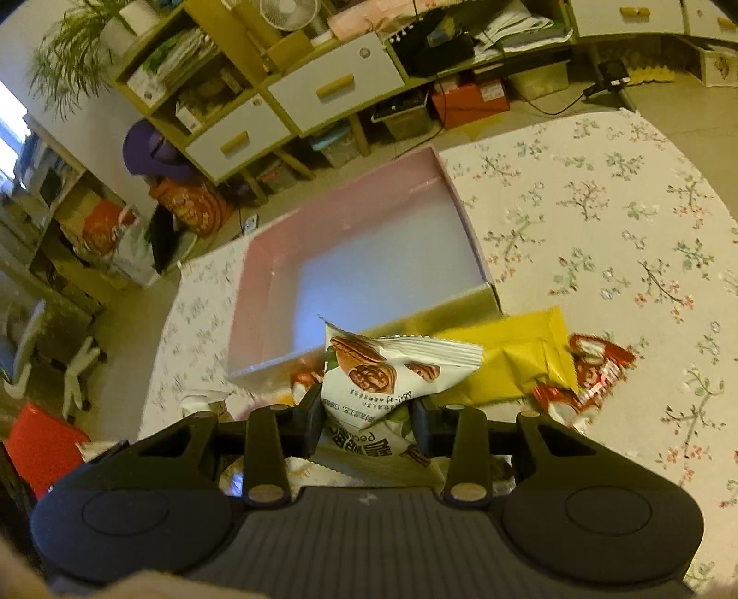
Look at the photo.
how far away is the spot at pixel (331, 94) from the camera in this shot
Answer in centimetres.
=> 86.8
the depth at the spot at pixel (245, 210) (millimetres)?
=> 1322
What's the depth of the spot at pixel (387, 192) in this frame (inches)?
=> 14.8
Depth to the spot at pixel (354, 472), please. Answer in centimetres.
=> 13.1
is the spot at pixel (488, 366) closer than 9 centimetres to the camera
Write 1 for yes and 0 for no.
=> 0
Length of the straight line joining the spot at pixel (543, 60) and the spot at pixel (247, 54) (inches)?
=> 35.5
